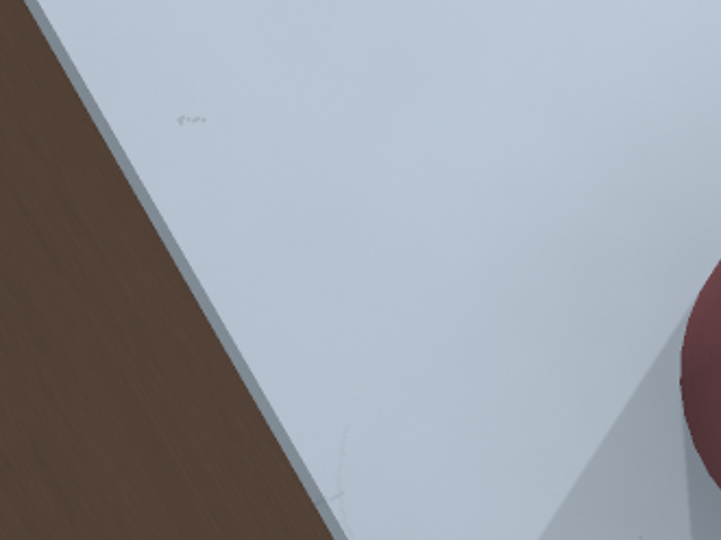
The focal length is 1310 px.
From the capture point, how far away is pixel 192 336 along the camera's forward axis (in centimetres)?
110.6

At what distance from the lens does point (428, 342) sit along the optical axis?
212 mm

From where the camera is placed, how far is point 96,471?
1088 mm

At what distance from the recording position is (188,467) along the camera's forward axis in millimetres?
1088

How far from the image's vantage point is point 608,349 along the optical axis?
211mm
